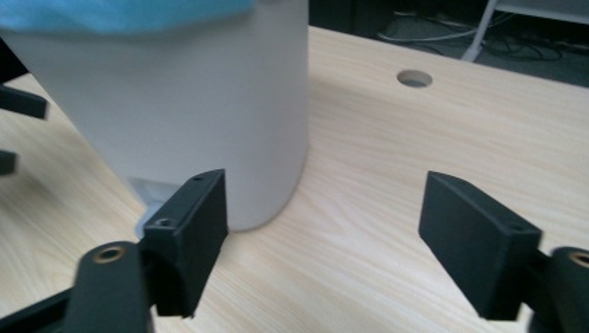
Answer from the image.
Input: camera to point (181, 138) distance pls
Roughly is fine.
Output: 180 mm.
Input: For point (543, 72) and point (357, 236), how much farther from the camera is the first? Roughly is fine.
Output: 1331 mm.
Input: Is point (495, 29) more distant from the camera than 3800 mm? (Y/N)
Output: N.
